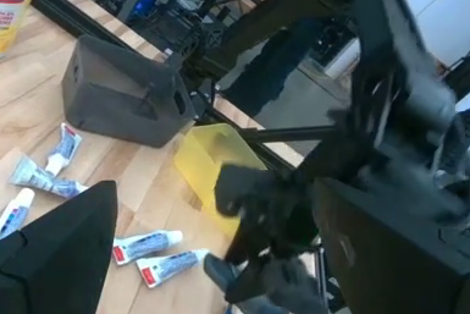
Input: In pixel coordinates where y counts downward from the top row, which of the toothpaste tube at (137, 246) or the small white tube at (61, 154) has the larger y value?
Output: the toothpaste tube
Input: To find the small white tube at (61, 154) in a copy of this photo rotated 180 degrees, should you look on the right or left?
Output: right
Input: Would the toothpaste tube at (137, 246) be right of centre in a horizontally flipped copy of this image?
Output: yes
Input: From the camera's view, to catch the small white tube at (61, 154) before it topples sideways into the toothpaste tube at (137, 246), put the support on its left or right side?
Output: right
